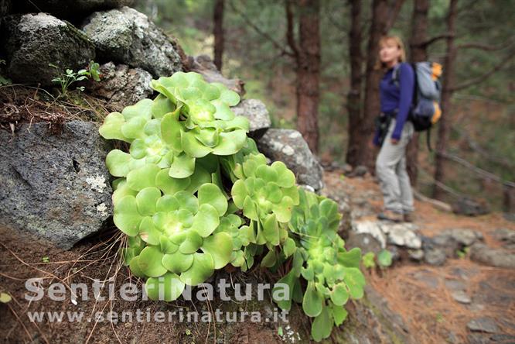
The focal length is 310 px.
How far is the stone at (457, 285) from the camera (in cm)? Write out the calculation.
Edge pixels: (445, 285), (466, 285)
True size ≈ 20.4 cm
Size in the image = 466 - 445 = 21 px
Depth = focal length × true size / size in the image = 310 × 20.4 / 21 = 301.1 cm
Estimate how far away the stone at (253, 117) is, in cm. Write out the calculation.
Edge pixels: (243, 99), (265, 132)
True size ≈ 28.7 cm
Size in the image = √((265 - 243)² + (132 - 99)²) = 40 px
Depth = focal length × true size / size in the image = 310 × 28.7 / 40 = 222.4 cm
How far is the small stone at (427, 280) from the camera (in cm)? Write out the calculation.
Edge pixels: (415, 272), (438, 286)
True size ≈ 28.0 cm
Size in the image = √((438 - 415)² + (286 - 272)²) = 27 px
Depth = focal length × true size / size in the image = 310 × 28.0 / 27 = 321.5 cm
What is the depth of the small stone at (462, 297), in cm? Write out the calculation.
Edge pixels: (451, 294), (471, 299)
True size ≈ 19.1 cm
Size in the image = √((471 - 451)² + (299 - 294)²) = 21 px
Depth = focal length × true size / size in the image = 310 × 19.1 / 21 = 282.0 cm
